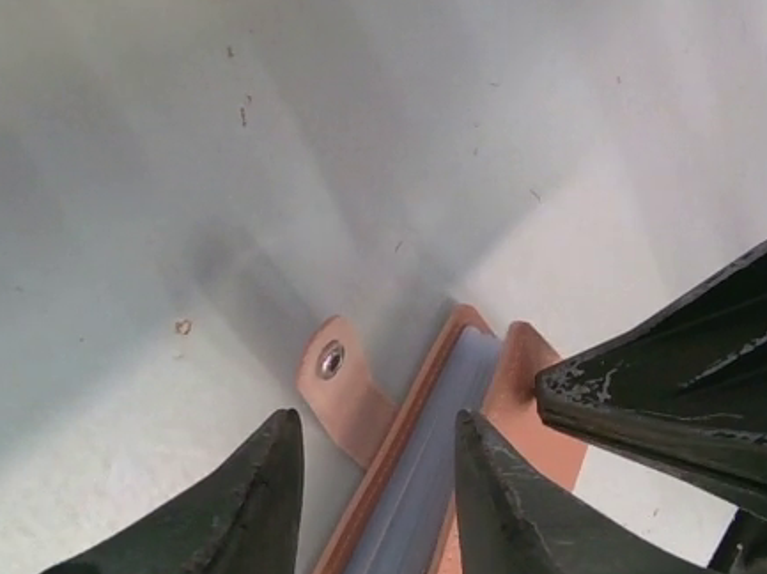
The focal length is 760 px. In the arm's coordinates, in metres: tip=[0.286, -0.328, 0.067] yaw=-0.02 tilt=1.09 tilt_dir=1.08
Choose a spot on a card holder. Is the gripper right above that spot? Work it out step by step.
Card holder: at (367, 424)
Going straight down, the gripper lands at: (226, 409)
Gap right in the image ≈ 0.044 m
Gap up in the image ≈ -0.006 m
Image right, in the arm's axes = (cos(yaw), sin(yaw)) = (cos(-0.02), sin(-0.02)) = (1.000, -0.020)
Image up, in the arm's axes = (-sin(yaw), cos(yaw)) = (0.020, 1.000)
Move = gap right · image right + gap up · image up = 0.044 · (1.000, -0.020) + (-0.006) · (0.020, 1.000) = (0.044, -0.007) m
New position = tip + move = (0.286, -0.328) + (0.044, -0.007) = (0.330, -0.335) m
Distance to move = √(0.044² + (-0.007)²) = 0.045 m
Lined up (within 0.02 m)? 0.045 ≥ 0.02, so no
